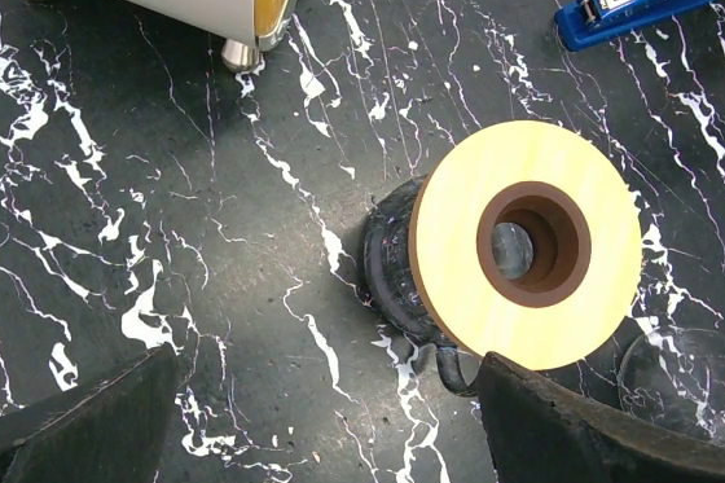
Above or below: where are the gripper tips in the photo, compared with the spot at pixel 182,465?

above

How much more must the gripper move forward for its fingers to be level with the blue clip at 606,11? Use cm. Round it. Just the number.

29

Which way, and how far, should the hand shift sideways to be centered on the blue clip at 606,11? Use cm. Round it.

right: 19

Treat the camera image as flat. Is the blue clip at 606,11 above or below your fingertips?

above

